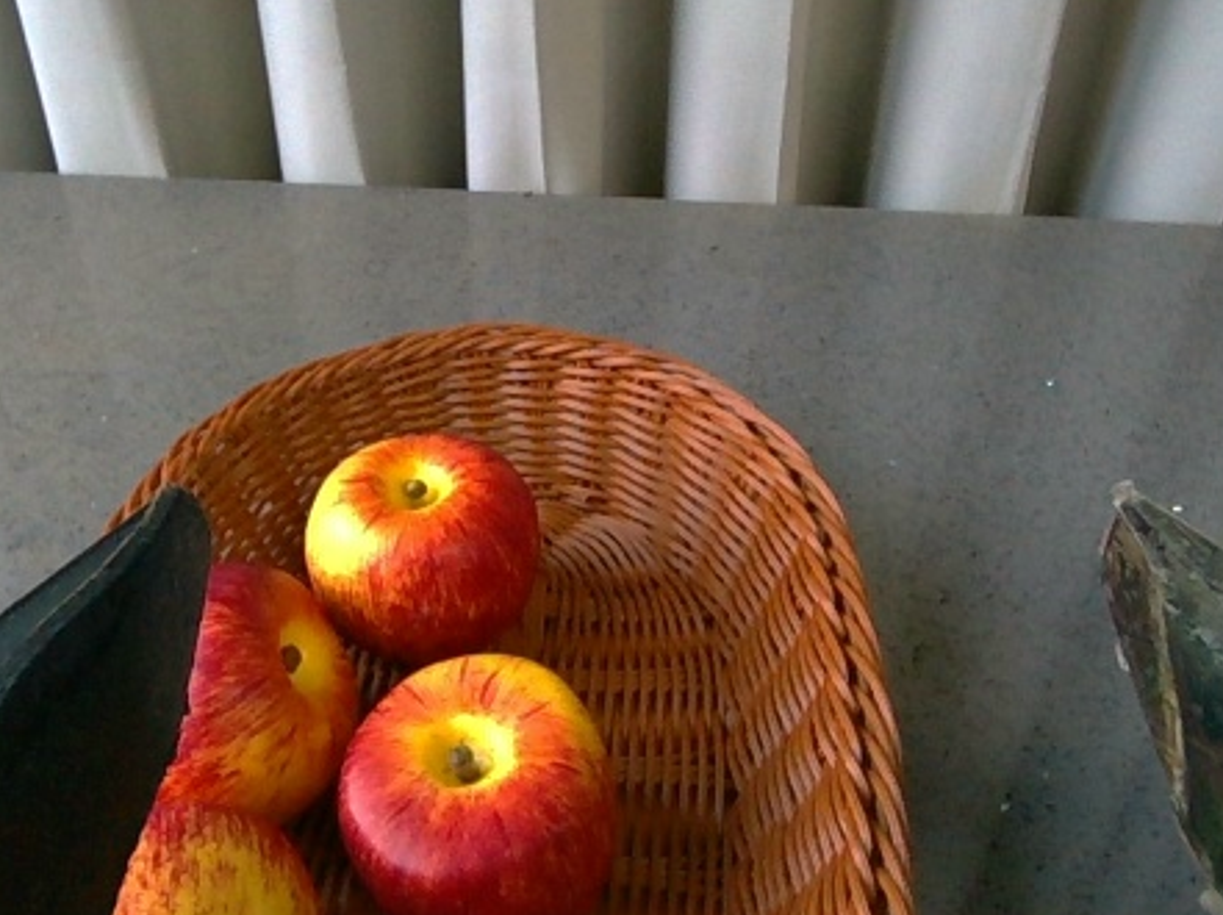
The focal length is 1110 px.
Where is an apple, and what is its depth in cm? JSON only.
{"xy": [475, 786], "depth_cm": 26.2}
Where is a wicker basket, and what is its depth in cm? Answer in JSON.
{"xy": [697, 605], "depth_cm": 38.7}
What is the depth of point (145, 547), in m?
0.087
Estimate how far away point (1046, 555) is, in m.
0.431
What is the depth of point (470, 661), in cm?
29.2
